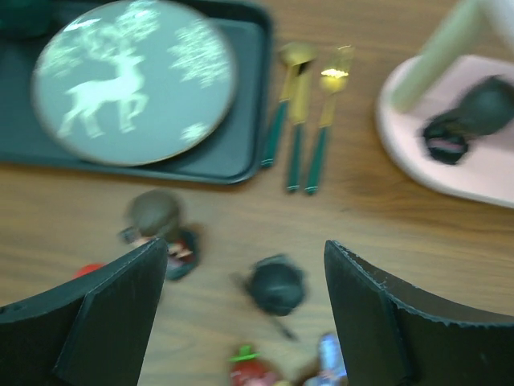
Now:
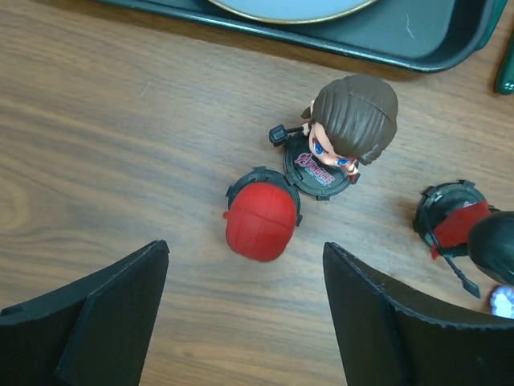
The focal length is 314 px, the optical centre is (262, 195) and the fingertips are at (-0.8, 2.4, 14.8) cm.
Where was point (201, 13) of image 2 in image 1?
[81, 163]
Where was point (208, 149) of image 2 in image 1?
[85, 253]
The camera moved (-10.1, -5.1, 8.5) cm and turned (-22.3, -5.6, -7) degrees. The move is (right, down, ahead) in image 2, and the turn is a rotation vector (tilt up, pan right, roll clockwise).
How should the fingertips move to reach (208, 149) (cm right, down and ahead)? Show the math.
In image 1: (85, 253)
Lens distortion: small
Without the rotation = (85, 253) rotated by (22.3, 5.6, 7) degrees = (123, 110)
Parallax in x = 123 - 208 = -85 px
Pixels from centre = 123 - 262 = -139 px
Depth = (focal length · move right - pixels from centre · move ahead) / parallax = (314 · (-10.1) - (-139) · 8.5) / (-85) = (-3171.4 - (-1181.5)) / (-85) = -1989.9 / (-85) = 23.4 cm
Right of the camera = (x - centre x) · depth / focal length = (208 - 262) · 23.4 / 314 = -4.0 cm
Down from the camera = (y - centre y) · depth / focal length = (149 - 195) · 23.4 / 314 = -3.4 cm
From the fingertips = (right, down, depth) - fingertips = (-4.0, -3.4, 23.4) - (-0.8, 2.4, 14.8) = (-3.2, -5.8, 8.6) cm
Would closing now pinch that exact spot? no
